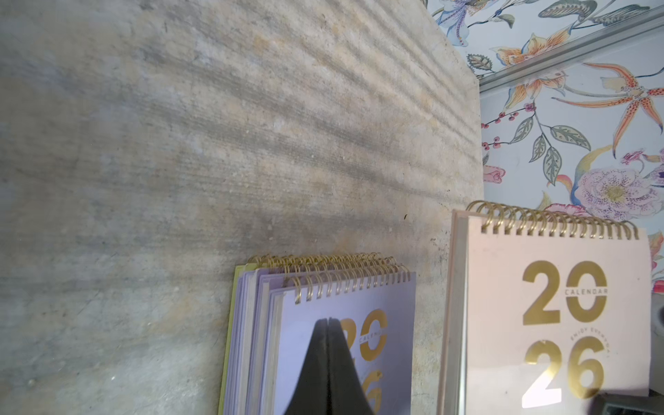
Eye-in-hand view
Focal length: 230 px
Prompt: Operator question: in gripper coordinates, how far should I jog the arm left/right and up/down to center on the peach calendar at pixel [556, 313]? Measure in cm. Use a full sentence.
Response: The alignment correction needed for the peach calendar at pixel [556, 313] in the tool frame is 14 cm to the right and 3 cm down.

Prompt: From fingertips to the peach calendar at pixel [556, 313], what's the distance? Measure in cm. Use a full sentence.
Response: From the fingertips, the distance to the peach calendar at pixel [556, 313] comes to 15 cm.

